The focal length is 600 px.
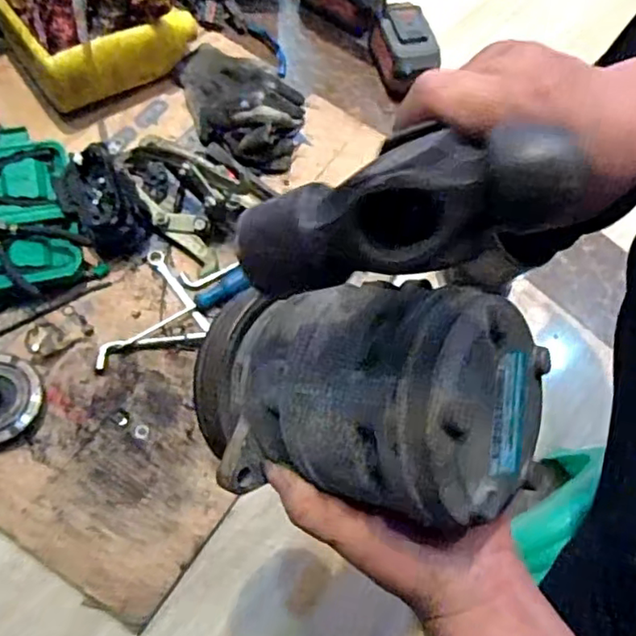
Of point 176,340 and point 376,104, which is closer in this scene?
point 176,340

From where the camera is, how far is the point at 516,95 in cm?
22.2

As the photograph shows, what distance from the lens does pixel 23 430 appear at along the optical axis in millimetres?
679

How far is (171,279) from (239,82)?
12.80 inches

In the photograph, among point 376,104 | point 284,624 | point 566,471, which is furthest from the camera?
point 376,104

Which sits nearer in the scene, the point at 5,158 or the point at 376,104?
the point at 5,158

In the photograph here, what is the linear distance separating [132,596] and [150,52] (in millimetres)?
674

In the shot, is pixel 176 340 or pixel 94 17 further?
pixel 94 17

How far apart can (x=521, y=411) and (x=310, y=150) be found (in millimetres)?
674

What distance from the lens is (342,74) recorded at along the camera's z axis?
3.078 ft

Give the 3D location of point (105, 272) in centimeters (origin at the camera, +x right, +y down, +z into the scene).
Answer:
(-26.5, -5.6, 76.7)

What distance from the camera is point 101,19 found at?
808 mm

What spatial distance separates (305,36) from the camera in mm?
957

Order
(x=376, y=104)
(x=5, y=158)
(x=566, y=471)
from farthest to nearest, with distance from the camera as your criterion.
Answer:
(x=376, y=104), (x=5, y=158), (x=566, y=471)

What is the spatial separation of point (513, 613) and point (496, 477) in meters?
0.07

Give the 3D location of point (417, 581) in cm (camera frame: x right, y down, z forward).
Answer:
(4.7, 12.4, 28.1)

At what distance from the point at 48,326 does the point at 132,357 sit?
0.350ft

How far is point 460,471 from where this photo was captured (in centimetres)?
23.9

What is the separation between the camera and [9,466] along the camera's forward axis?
67.2 centimetres

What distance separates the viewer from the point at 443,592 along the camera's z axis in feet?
0.92

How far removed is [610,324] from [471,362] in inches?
26.63

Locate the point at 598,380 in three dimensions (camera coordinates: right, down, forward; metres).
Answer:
(0.365, 0.083, 0.770)

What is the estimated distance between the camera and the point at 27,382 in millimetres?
699
